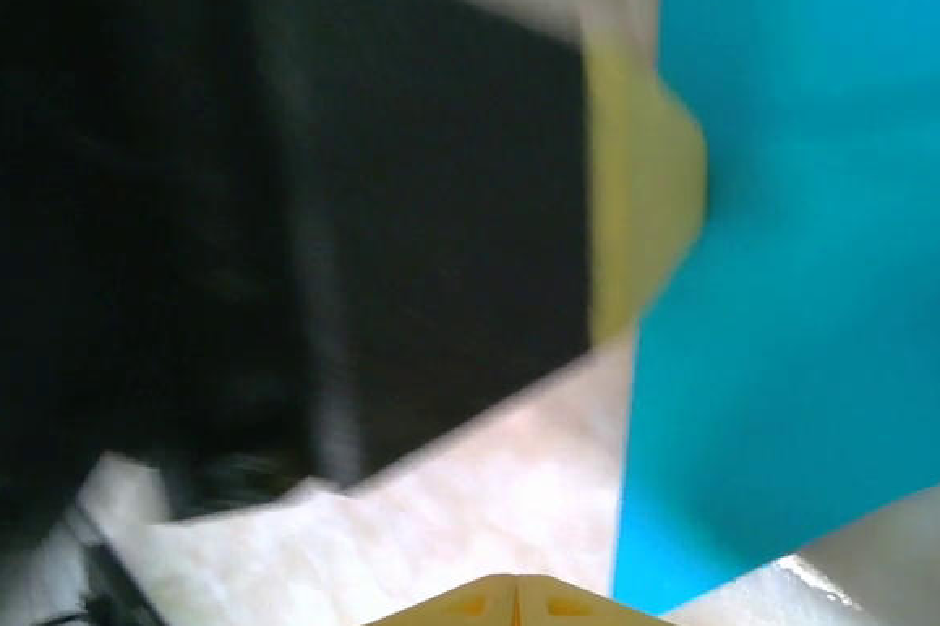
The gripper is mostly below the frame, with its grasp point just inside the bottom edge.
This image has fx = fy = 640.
Left or right: where is the blue paper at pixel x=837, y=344 relative to the jaws? Answer in JSON.
=> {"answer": "right"}
In the wrist image, what vertical offset does the blue paper have from the end effector's pointing axis? [m] Answer in JSON. Count down as positive.
=> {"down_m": -0.03}
Estimate the distance between the camera and the blue paper. [m] Answer in JSON.
=> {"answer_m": 0.09}
